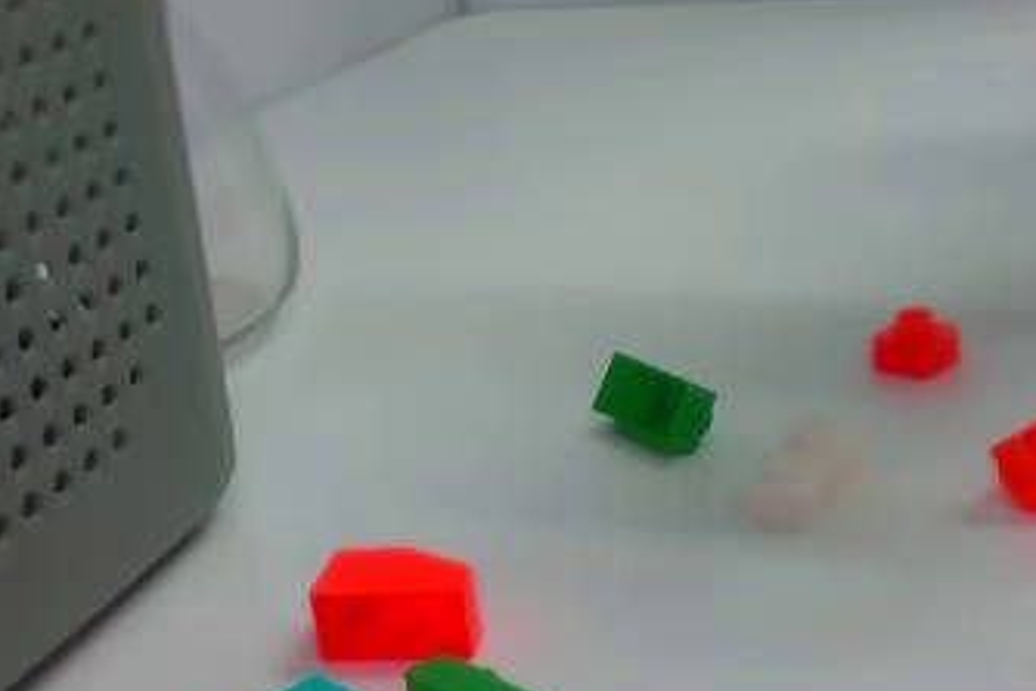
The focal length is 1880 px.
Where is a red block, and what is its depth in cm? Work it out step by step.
Position in the image: (386, 599)
Endpoints: (311, 605), (476, 605)
Apparent size = 476 - 311 = 165 px
True size ≈ 3.3 cm
Distance = focal length * true size / apparent size = 1880 * 3.3 / 165 = 37.6 cm
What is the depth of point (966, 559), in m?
0.382
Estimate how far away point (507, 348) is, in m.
0.530
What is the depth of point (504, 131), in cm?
75.9
